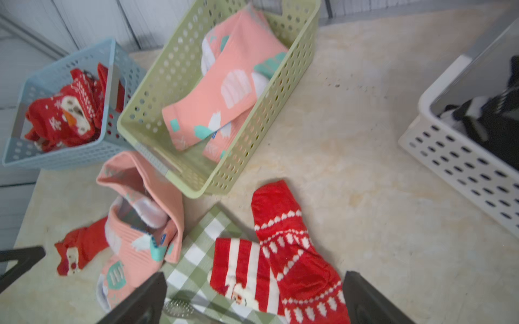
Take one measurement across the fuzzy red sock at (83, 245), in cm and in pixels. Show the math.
True span ≈ 7.0 cm
Edges: (75, 229), (90, 260)
Apparent span = √((90 − 75)² + (260 − 229)²) = 34 px
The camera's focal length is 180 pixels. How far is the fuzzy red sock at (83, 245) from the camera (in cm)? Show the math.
Depth = focal length × true span / apparent span = 180 × 7.0 / 34 = 37.1 cm
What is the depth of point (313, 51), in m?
0.29
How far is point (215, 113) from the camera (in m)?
0.31
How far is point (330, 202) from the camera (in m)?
0.26
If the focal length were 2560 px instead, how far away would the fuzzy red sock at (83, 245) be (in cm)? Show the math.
Depth = focal length × true span / apparent span = 2560 × 7.0 / 34 = 527.1 cm
